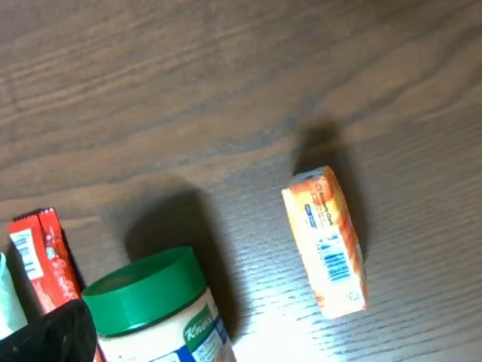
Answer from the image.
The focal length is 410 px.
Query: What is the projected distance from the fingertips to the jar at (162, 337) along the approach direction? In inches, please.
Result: About 3.3 in.
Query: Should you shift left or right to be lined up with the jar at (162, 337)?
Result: Confirmed: left.
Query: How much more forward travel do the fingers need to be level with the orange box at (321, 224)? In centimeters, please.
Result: 10.6 cm in the pointing direction.
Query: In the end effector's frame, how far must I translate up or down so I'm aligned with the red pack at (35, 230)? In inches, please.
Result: The TCP, moving up or down in gripper coordinates to center on the red pack at (35, 230), needs to go 2.8 in down.
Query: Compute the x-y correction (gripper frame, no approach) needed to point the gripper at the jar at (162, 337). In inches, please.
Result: In the end effector's frame, pointing the fingers straight at the jar at (162, 337) calls for a shift of 2.6 in to the left and 3.5 in down.
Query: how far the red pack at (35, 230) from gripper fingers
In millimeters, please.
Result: The red pack at (35, 230) is 241 mm away.
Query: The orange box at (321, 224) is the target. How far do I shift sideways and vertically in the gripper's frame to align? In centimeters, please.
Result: Shift 1.6 cm to the right and 3.5 cm down.
